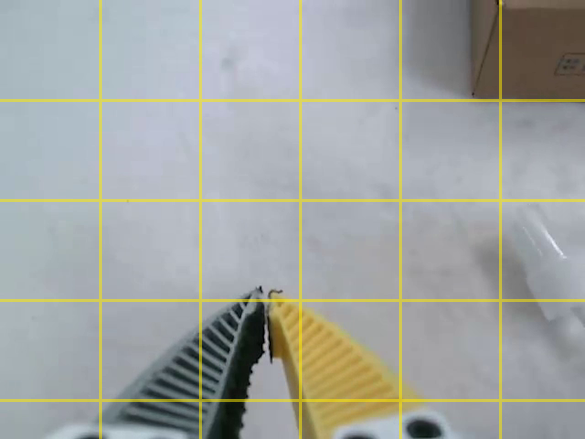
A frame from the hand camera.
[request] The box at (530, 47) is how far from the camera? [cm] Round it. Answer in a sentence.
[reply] From the lens, the box at (530, 47) is about 19 centimeters away.
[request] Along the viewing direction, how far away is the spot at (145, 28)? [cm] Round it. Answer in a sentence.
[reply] Along the camera's viewing axis, the spot at (145, 28) is 30 centimeters out.
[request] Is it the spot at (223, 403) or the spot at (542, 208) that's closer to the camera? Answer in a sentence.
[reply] Looking at the spot at (223, 403) and the spot at (542, 208), what sits nearer the lens is the spot at (223, 403).
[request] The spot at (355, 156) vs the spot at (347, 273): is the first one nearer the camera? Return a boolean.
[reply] false
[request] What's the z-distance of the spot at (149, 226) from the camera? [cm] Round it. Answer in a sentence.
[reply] The spot at (149, 226) has a depth from the camera of 22 centimeters.
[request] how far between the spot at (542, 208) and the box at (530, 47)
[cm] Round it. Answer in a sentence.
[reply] The direct distance between the spot at (542, 208) and the box at (530, 47) works out to 7 centimeters.
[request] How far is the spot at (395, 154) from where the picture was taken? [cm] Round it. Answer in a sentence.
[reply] The distance from the camera to the spot at (395, 154) is 22 centimeters.
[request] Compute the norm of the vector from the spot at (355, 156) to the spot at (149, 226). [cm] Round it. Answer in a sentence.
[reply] A straight line from the spot at (355, 156) to the spot at (149, 226) would be 11 centimeters long.
